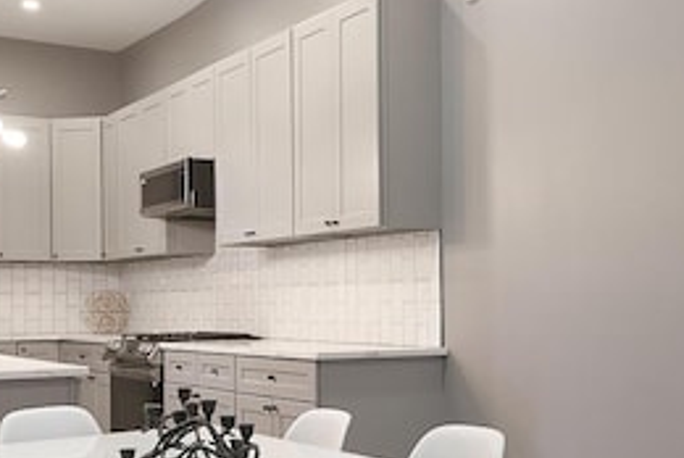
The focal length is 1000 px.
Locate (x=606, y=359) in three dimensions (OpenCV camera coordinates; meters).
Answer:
(0.93, 0.47, 3.62)

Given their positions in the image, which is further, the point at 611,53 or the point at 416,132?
the point at 416,132

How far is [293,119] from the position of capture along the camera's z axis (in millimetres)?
4830

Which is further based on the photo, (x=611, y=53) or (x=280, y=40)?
(x=280, y=40)

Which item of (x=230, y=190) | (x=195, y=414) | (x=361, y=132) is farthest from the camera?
(x=230, y=190)

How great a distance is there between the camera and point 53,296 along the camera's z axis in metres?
6.97

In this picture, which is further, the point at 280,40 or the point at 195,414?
the point at 280,40

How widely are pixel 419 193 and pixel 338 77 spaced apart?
2.12 ft

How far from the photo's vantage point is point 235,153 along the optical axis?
530 cm

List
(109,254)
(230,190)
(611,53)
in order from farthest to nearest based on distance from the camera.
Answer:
(109,254) > (230,190) > (611,53)

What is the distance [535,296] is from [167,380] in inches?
80.8

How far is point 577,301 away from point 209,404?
1970 millimetres

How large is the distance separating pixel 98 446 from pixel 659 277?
6.42 feet

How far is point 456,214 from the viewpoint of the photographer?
14.2ft

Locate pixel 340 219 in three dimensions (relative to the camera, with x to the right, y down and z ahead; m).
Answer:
(-0.01, -0.04, 4.49)

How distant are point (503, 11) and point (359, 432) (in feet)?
5.85

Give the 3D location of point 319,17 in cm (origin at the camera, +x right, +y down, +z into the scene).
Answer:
(-11, -95, 464)

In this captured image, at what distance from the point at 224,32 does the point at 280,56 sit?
1283mm

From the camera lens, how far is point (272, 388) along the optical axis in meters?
4.26

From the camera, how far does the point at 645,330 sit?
3.49 metres

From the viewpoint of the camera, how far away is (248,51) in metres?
5.19

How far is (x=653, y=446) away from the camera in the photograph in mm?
3440

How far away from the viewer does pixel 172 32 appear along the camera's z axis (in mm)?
6724
